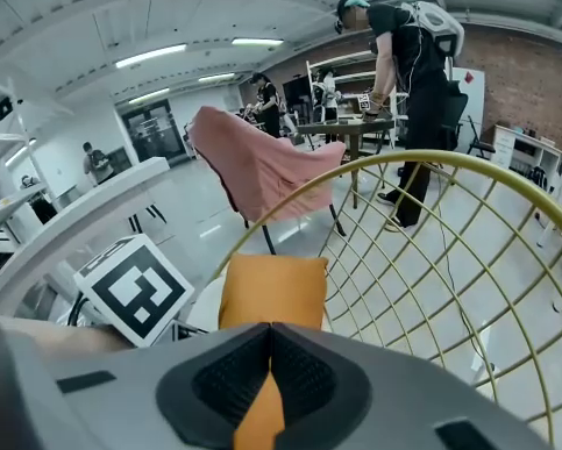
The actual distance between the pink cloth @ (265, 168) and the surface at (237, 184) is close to 0.183 meters.
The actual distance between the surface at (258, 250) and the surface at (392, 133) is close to 3.421 meters.
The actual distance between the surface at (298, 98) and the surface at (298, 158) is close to 4.572 meters.
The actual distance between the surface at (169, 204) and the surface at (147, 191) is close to 0.050 meters.
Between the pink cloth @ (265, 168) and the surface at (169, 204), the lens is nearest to the surface at (169, 204).
